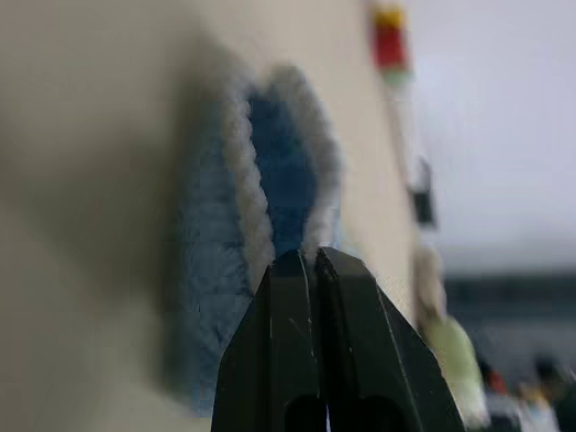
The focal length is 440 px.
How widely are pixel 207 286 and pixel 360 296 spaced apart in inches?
1.75

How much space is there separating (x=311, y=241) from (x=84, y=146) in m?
0.053

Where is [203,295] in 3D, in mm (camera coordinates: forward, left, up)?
(103, 20, -19)

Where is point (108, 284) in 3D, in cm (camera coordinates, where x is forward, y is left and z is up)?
(9.1, 3.8, -1.5)

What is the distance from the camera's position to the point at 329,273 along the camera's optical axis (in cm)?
8.0

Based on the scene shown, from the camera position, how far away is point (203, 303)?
0.102m

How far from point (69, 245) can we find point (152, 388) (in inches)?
1.50

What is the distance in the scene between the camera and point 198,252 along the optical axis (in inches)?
4.19

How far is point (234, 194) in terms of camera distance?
11.1 cm

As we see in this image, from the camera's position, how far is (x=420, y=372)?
0.063 meters

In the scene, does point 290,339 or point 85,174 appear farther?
point 85,174

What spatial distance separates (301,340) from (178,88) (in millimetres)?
85

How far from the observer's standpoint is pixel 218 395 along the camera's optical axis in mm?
60

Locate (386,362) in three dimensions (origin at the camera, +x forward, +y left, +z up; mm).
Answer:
(61, -14, -21)

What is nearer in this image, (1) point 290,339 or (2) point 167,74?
(1) point 290,339

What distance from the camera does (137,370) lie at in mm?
94

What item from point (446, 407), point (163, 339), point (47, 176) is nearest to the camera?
point (446, 407)

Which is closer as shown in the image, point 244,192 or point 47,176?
point 47,176

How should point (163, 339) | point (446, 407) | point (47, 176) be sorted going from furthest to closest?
point (163, 339)
point (47, 176)
point (446, 407)

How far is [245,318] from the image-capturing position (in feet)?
0.233

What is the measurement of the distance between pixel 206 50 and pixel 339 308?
102mm

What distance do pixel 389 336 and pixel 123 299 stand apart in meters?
0.059

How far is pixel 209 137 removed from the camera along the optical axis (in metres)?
0.124
